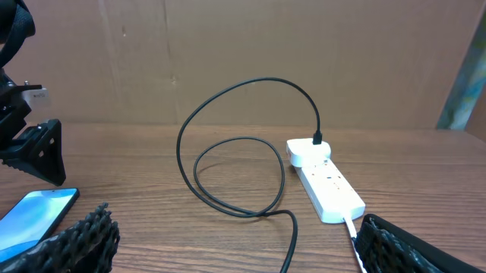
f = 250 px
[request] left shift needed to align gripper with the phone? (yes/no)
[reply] Yes
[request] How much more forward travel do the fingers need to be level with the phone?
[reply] 17.4 cm
